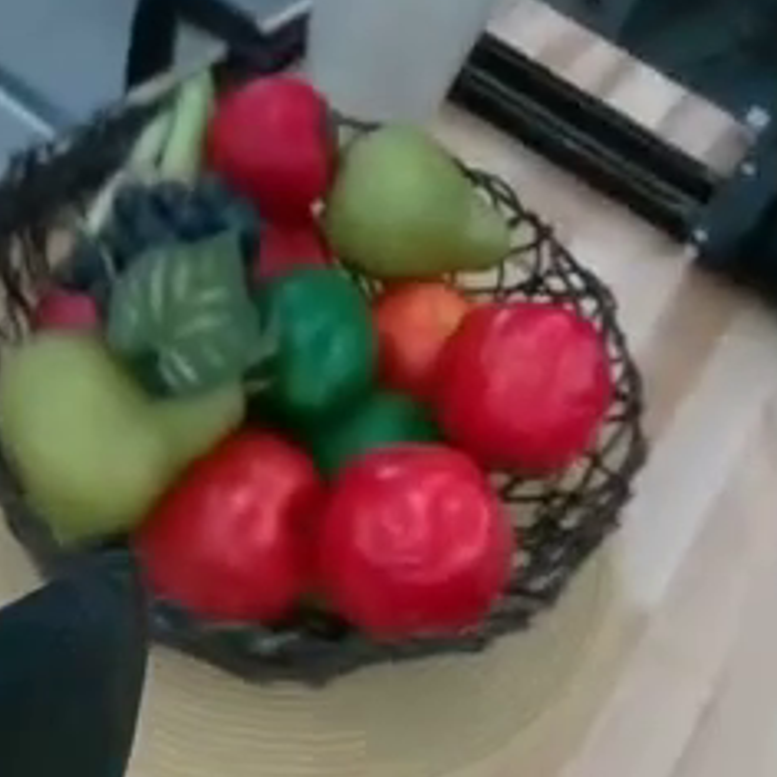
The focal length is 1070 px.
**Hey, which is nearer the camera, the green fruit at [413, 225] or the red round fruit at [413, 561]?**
The red round fruit.

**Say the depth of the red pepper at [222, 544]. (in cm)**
About 42.2 cm.

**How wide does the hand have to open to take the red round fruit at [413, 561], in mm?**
About 76 mm.

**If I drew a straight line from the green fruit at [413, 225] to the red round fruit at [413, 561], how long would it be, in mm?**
About 176 mm.

